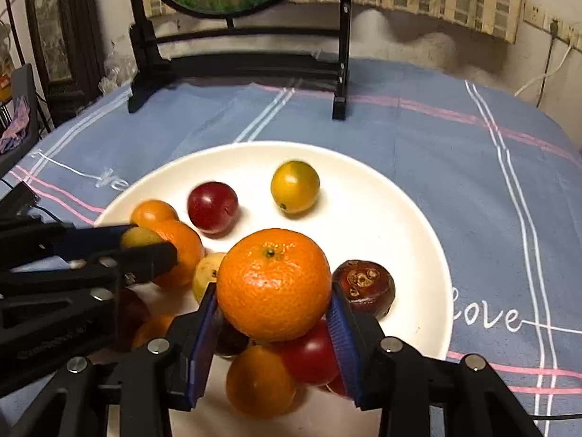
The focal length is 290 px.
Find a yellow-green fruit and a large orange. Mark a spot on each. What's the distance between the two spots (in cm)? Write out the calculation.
Yellow-green fruit: at (294, 186), depth ≈ 21.0 cm
Large orange: at (273, 278), depth ≈ 9.7 cm
Gap across the image ≈ 4.5 cm
Depth gap = 21.0 - 9.7 = 11.3 cm
Total distance = √(gap across the image² + depth gap²) = √(4.5² + 11.3²) = 12.2 cm
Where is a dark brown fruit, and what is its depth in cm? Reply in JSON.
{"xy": [368, 284], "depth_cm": 16.1}
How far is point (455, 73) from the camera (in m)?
0.785
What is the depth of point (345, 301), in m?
0.101
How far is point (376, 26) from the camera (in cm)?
79.4
